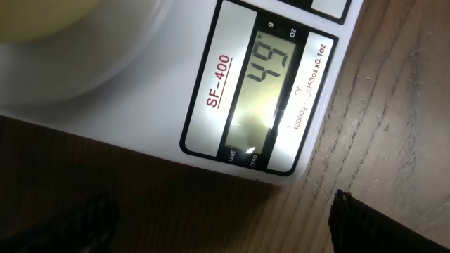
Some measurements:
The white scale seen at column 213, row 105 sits 1.7 inches from the gripper's fingertips.
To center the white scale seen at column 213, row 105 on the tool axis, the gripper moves 0.2 inches to the left and 1.4 inches up.
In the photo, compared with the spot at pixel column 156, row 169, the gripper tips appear lower.
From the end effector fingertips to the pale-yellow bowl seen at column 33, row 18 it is 3.7 inches.
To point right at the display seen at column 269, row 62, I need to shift 0.8 inches to the right and 2.1 inches up.
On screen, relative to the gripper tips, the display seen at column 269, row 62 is higher.
